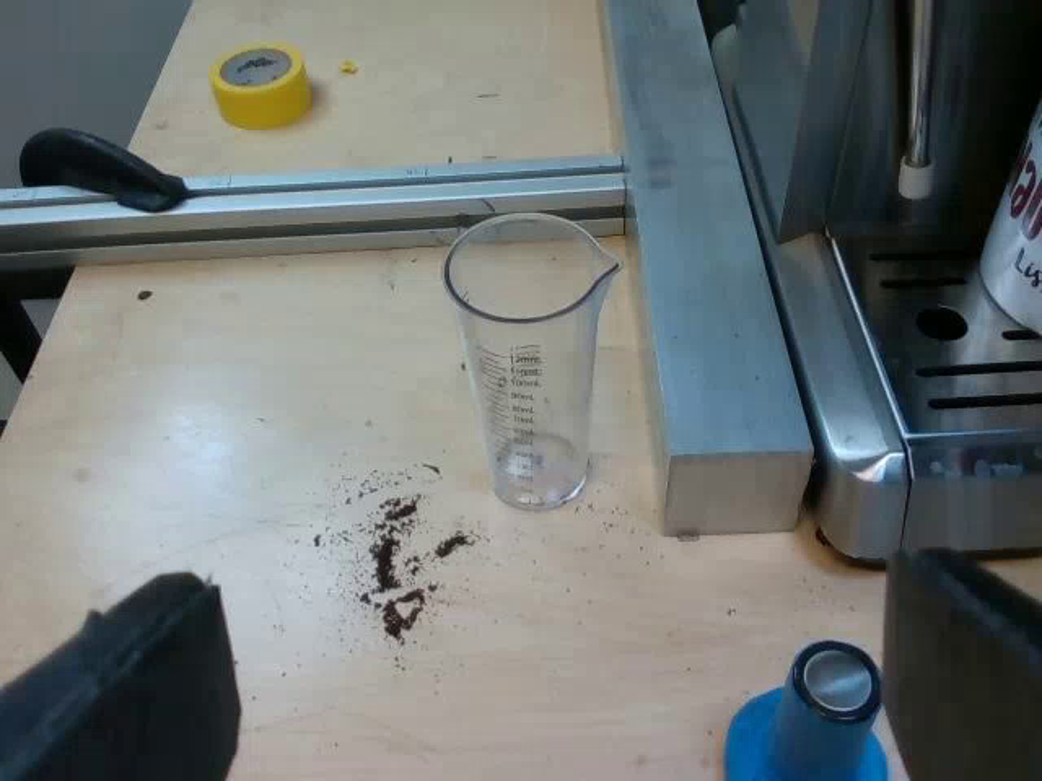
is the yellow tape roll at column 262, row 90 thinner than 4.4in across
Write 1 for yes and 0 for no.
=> 1
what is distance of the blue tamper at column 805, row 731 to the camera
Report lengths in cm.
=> about 27.5cm
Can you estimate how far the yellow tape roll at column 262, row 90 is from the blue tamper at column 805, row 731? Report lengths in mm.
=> about 458mm
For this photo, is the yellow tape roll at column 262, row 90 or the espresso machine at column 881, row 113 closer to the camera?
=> the espresso machine
